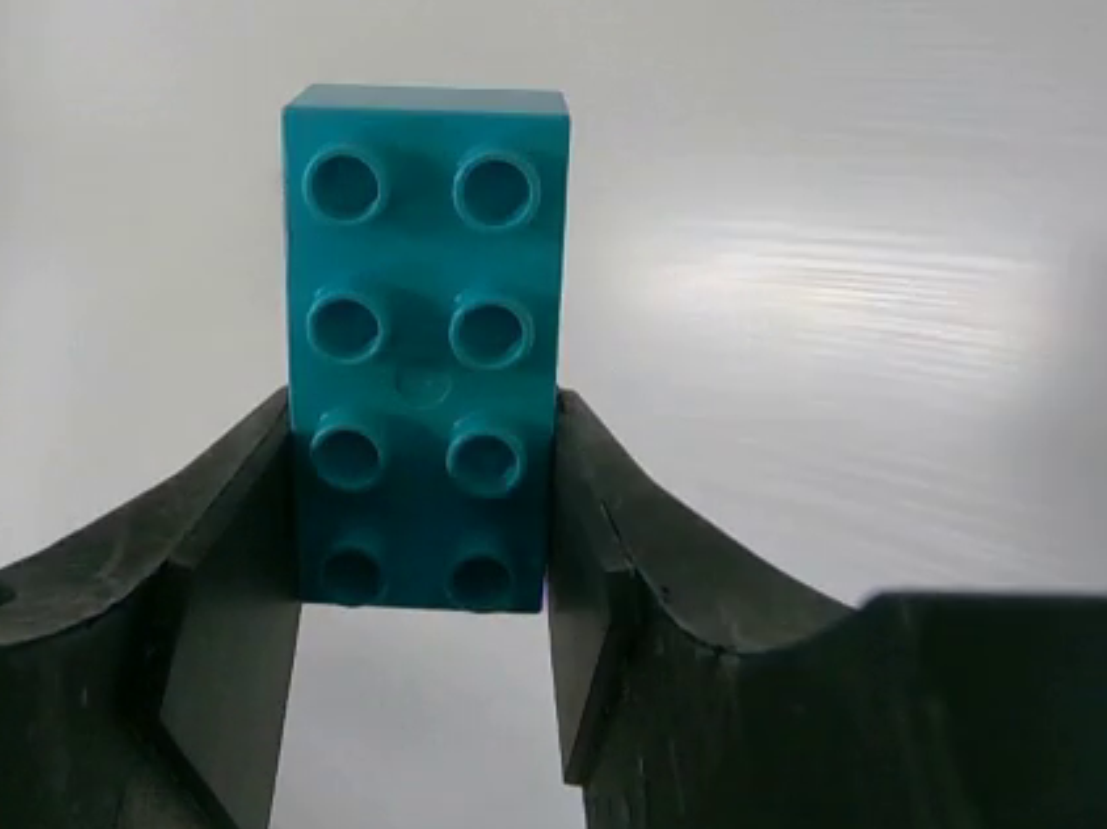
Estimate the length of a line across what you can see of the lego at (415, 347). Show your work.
True span ≈ 3.1 cm
Opposite edges: (291, 344), (558, 352)
Span in pixels = √((558 − 291)² + (352 − 344)²) = 267 px
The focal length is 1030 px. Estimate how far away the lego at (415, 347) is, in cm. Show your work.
Depth = focal length × true span / span in pixels = 1030 × 3.1 / 267 = 12.0 cm
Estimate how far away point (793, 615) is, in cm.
7.2
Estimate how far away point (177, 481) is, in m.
0.105
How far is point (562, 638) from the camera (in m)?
0.113
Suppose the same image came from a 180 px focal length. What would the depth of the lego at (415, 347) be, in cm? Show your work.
Depth = focal length × true span / span in pixels = 180 × 3.1 / 267 = 2.1 cm
